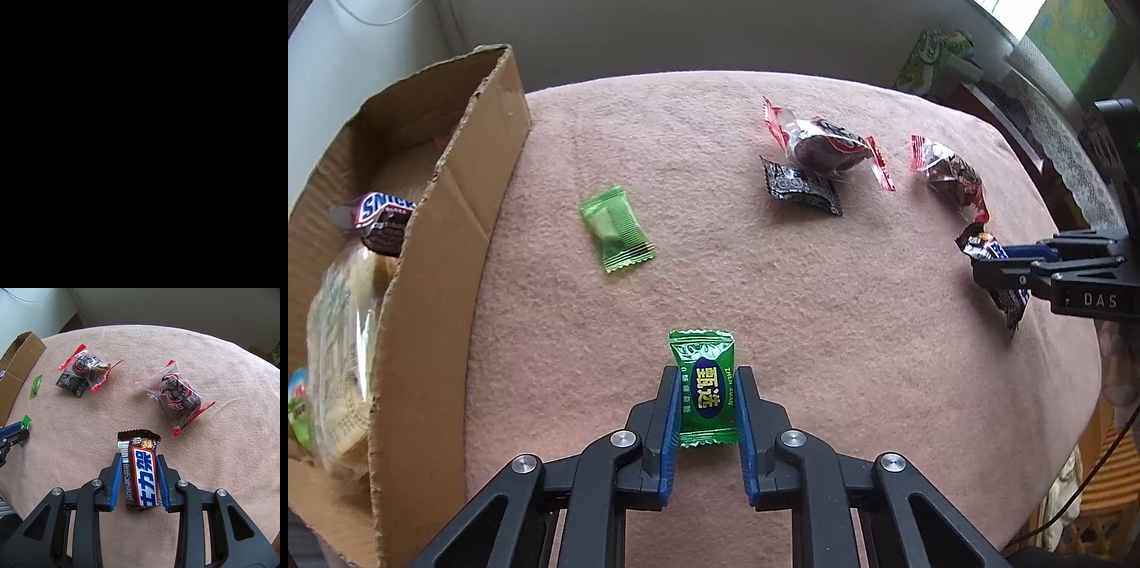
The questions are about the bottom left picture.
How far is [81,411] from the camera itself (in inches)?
6.18

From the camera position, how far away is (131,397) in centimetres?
15.1

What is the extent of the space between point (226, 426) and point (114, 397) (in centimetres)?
13.6

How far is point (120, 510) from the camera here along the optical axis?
0.405 feet

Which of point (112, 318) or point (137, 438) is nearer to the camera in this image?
point (137, 438)

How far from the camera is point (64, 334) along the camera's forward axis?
0.687ft

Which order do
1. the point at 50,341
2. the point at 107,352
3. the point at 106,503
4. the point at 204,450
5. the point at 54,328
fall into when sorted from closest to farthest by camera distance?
the point at 106,503 < the point at 204,450 < the point at 107,352 < the point at 50,341 < the point at 54,328

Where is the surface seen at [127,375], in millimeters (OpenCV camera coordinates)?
(-15, -67, 158)

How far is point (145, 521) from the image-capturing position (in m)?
0.116

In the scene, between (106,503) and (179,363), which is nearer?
(106,503)

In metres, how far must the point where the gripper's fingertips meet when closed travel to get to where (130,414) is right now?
0.051

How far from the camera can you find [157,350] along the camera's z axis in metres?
0.161

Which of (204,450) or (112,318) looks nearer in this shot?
(204,450)

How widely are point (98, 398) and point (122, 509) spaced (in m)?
0.134

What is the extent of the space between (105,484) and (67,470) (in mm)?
98

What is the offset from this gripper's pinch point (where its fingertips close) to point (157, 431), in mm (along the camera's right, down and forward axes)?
(19, -29, 8)

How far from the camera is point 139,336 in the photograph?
0.561 feet

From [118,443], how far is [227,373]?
0.165 meters

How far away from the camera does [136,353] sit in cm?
16.4

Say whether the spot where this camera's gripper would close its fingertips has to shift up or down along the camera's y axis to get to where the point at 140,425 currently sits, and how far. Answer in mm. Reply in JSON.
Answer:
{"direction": "up", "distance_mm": 35}

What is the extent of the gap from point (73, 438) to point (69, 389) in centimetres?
7.3

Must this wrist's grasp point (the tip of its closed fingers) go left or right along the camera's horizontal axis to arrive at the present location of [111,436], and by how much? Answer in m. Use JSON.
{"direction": "left", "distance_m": 0.031}

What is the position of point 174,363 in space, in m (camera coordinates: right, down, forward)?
(0.038, -0.071, 0.131)

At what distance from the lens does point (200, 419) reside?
0.134 m

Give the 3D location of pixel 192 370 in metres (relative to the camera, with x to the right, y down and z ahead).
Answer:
(0.067, -0.073, 0.147)

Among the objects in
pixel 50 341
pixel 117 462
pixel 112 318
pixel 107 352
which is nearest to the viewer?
pixel 117 462

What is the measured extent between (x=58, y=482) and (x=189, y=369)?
224mm
